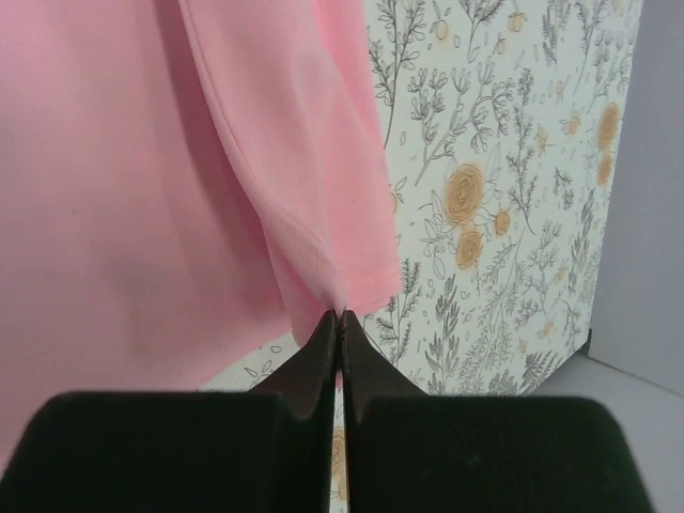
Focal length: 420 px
**Which object has the greater depth, pixel (401, 181) or pixel (231, 331)?
A) pixel (401, 181) B) pixel (231, 331)**
A

**Which object has the greater depth, pixel (438, 320) or pixel (187, 236)?
A) pixel (187, 236) B) pixel (438, 320)**
B

**Which object has the greater depth, pixel (148, 59) or pixel (383, 263)?
A) pixel (383, 263) B) pixel (148, 59)**
A

**Q: distance between pixel (438, 320) and pixel (188, 64)?
A) 0.050 m B) 0.104 m C) 0.024 m D) 0.217 m**
D

